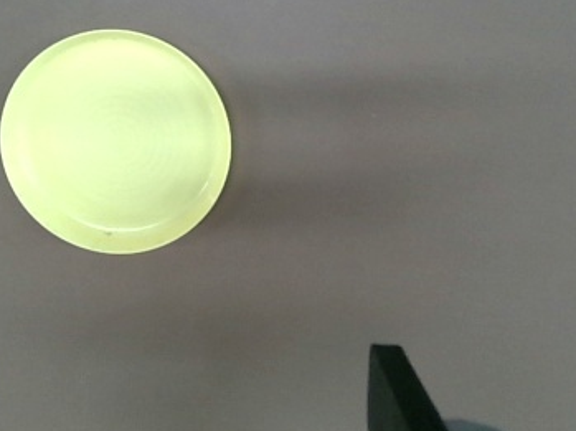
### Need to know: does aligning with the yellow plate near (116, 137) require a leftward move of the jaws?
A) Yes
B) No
A) Yes

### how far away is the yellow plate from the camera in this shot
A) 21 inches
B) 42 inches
A) 21 inches

